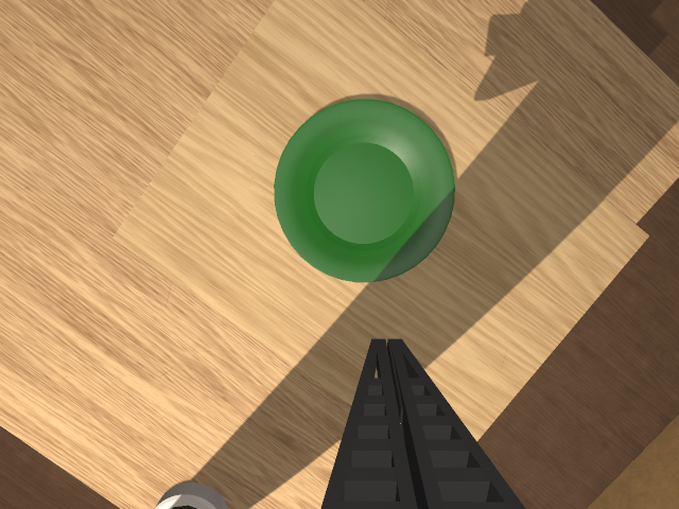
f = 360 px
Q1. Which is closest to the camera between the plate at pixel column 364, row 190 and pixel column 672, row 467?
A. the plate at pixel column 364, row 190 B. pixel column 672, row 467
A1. A. the plate at pixel column 364, row 190

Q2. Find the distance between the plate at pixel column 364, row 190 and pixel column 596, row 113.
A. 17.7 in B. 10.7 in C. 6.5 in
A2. B. 10.7 in

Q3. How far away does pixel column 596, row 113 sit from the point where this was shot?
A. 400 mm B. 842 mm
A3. A. 400 mm

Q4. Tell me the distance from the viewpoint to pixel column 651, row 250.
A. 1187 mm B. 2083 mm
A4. A. 1187 mm

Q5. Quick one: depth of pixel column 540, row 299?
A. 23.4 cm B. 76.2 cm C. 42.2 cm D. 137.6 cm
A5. C. 42.2 cm

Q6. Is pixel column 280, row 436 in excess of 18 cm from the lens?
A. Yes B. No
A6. A. Yes

